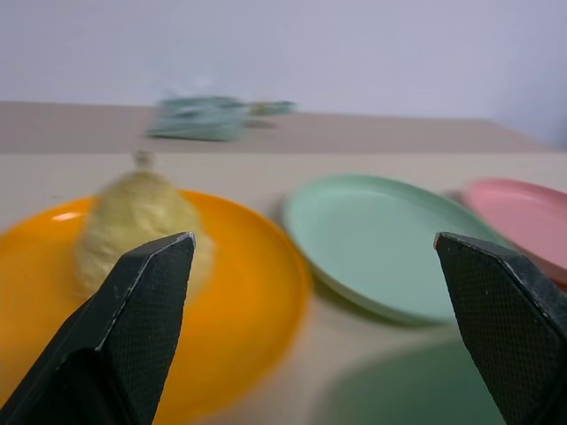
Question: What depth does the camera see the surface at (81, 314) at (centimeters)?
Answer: 6.1

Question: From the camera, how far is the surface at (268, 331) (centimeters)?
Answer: 19.9

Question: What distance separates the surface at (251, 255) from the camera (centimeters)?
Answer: 25.6

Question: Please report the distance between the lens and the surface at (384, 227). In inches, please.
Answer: 12.7

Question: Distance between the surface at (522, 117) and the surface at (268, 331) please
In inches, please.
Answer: 37.1

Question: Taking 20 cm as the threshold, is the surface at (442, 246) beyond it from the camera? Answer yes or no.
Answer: no

